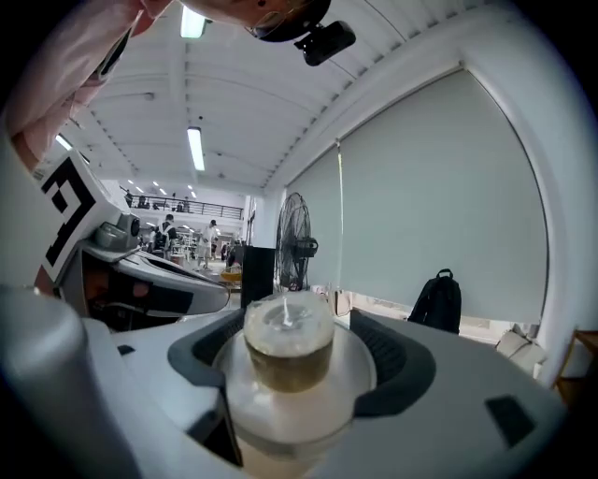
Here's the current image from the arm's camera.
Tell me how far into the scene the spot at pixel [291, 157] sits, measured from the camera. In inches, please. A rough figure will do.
around 87 inches
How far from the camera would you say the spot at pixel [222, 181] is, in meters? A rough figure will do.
around 3.09 meters
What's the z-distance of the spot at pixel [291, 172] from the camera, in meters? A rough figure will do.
around 2.49 meters
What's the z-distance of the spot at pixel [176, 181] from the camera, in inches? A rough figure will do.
around 103 inches
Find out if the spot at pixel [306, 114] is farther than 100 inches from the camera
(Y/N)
N
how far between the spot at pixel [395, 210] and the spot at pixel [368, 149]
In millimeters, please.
around 740 millimeters
